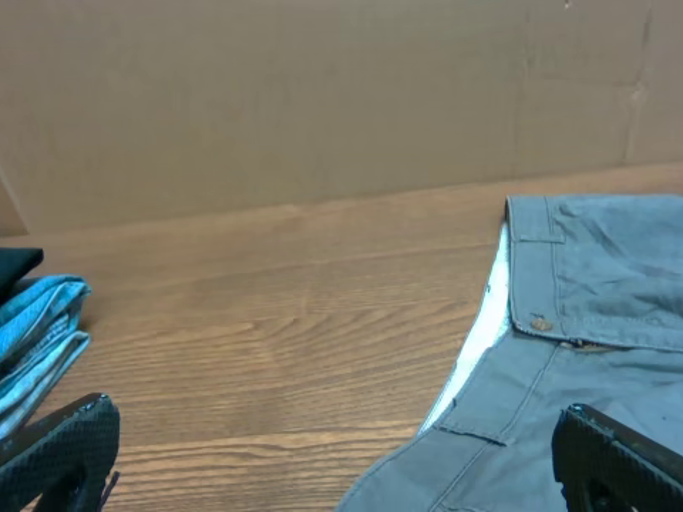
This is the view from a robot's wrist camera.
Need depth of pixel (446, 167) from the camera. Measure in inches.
23.9 inches.

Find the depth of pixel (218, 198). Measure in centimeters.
61.4 centimeters.

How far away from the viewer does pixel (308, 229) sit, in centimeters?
54.8 centimeters.

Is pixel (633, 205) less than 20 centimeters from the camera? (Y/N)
N.

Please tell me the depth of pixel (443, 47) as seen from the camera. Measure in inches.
21.1 inches.

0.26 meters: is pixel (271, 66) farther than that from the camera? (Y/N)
Y.

